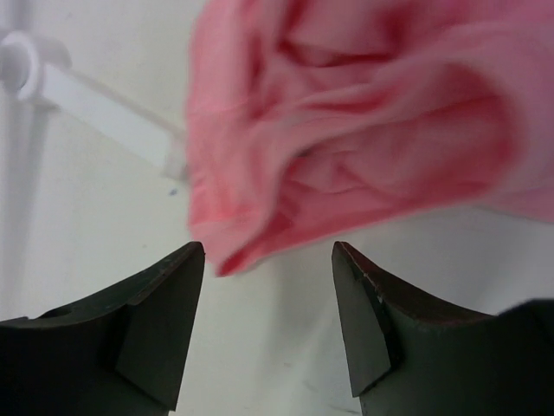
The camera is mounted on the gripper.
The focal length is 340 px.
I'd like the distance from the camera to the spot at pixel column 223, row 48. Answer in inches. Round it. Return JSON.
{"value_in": 7}
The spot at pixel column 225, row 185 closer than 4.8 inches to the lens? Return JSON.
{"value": false}
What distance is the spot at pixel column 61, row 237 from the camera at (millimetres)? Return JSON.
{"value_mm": 334}
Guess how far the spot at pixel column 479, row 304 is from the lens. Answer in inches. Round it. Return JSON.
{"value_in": 7}
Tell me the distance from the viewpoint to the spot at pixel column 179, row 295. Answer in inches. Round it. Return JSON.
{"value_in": 5}
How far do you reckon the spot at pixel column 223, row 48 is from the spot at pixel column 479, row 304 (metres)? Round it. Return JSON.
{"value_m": 0.20}
